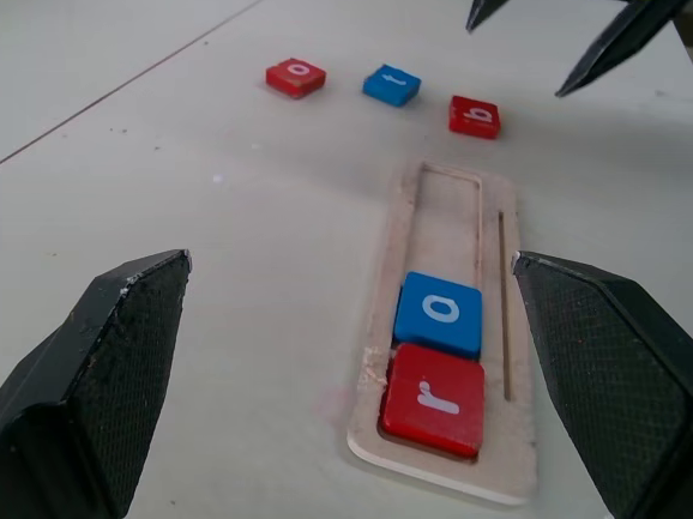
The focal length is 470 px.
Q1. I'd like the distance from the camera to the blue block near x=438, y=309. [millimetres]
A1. 178mm.

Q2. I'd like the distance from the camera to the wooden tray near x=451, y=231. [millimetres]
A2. 219mm.

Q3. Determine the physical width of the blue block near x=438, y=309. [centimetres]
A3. Something like 3.1cm.

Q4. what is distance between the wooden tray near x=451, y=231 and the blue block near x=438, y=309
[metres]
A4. Roughly 0.053m.

